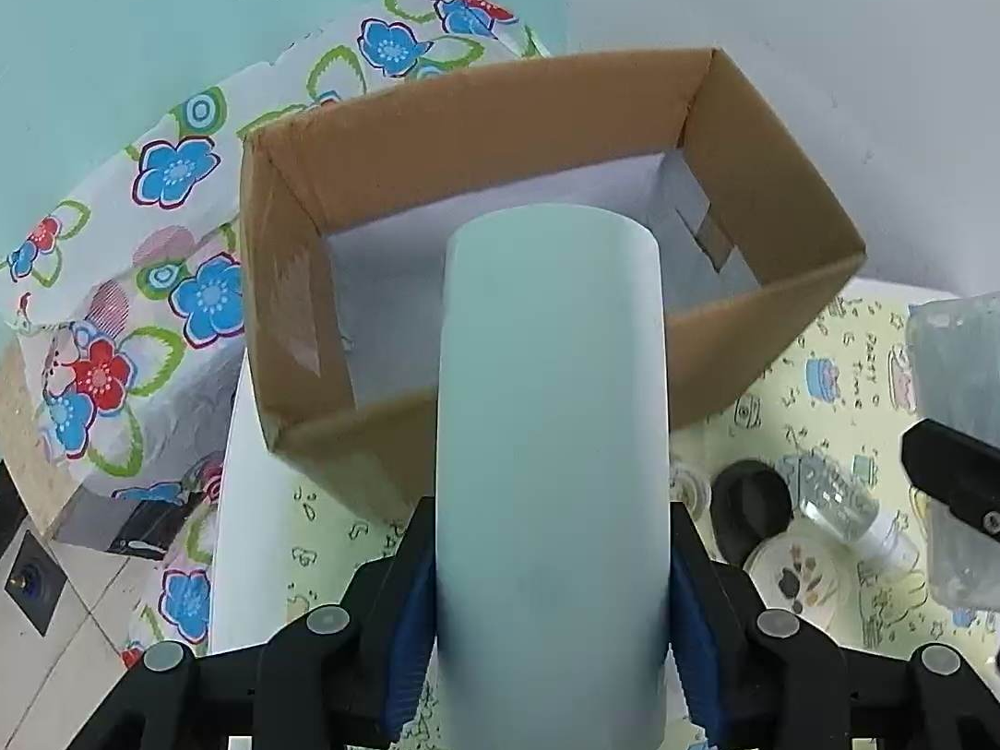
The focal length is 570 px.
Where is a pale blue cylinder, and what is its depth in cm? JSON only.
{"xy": [553, 458], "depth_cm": 9.4}
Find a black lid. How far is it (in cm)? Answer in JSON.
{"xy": [748, 501], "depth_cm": 30.0}
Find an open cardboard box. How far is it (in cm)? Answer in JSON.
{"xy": [766, 162], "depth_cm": 24.8}
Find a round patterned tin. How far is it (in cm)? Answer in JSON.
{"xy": [796, 566], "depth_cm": 29.0}
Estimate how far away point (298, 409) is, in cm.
17.6
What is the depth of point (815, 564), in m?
0.294
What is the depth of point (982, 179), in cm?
31.7
